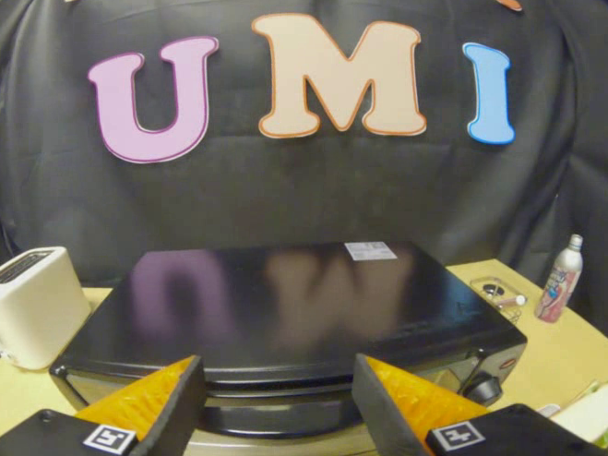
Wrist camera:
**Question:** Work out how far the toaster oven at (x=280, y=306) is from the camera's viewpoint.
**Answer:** approx. 0.202 m

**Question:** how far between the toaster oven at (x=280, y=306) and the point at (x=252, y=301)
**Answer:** approx. 0.022 m

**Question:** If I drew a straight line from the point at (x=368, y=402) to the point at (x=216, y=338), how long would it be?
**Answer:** approx. 0.101 m

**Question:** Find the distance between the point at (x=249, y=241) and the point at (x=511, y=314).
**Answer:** approx. 0.516 m

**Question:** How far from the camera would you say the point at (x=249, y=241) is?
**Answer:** approx. 0.616 m

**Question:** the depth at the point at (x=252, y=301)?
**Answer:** approx. 0.208 m

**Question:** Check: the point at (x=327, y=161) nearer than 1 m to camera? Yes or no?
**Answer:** yes

